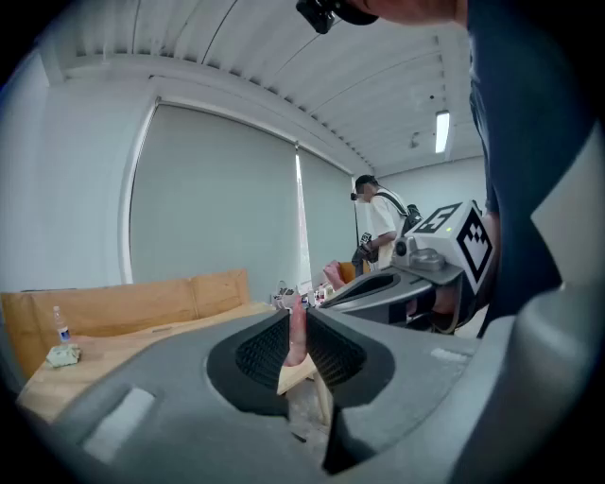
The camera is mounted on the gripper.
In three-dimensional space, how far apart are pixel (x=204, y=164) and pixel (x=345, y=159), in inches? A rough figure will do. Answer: ~105 in.
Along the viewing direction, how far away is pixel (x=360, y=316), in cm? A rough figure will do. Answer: ~10 cm.
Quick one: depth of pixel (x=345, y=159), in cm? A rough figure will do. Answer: ~272 cm.
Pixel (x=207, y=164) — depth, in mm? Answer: ~1085 mm.
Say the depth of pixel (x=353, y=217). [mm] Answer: ~3082 mm.
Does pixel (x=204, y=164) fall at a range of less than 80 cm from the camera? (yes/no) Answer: No.
